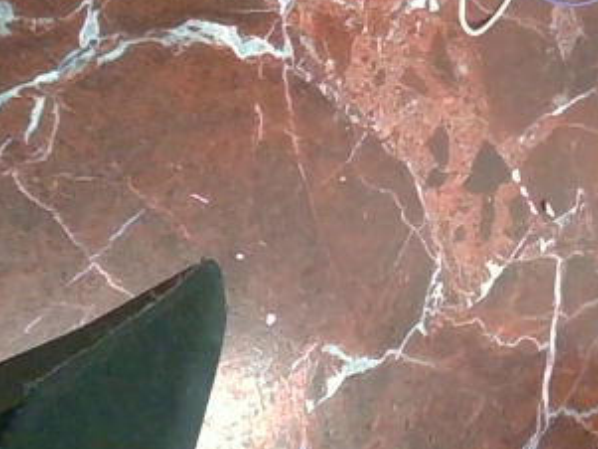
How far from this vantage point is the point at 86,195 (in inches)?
8.72

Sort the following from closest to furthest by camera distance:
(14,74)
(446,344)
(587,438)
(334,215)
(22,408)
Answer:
(22,408) < (14,74) < (334,215) < (446,344) < (587,438)

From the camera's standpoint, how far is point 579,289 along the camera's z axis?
1.237 feet

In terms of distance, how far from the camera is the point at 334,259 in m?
0.277

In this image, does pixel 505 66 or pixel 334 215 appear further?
pixel 505 66

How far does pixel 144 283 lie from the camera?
234mm

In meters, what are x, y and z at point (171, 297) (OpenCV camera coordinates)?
(-0.019, 0.011, 0.128)

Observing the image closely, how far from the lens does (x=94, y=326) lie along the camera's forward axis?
4.56 inches

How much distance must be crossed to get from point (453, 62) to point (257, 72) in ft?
0.316

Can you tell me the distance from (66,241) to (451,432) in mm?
182

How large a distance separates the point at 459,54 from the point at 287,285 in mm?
122

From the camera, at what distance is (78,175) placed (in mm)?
220

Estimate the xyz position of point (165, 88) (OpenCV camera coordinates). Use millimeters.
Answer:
(-38, -40, 233)

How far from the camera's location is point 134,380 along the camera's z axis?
4.40 inches

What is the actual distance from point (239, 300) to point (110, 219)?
50 millimetres

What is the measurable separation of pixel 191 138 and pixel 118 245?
38 millimetres

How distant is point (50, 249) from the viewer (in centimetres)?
21.7

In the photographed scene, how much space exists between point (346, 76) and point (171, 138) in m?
0.071

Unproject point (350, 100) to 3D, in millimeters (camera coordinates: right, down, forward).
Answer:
(19, -44, 276)

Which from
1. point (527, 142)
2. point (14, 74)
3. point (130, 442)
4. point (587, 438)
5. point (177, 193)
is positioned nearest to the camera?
point (130, 442)

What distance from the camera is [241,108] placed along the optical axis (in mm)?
249

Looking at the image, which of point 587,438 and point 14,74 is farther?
point 587,438

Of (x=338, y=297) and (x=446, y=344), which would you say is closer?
(x=338, y=297)
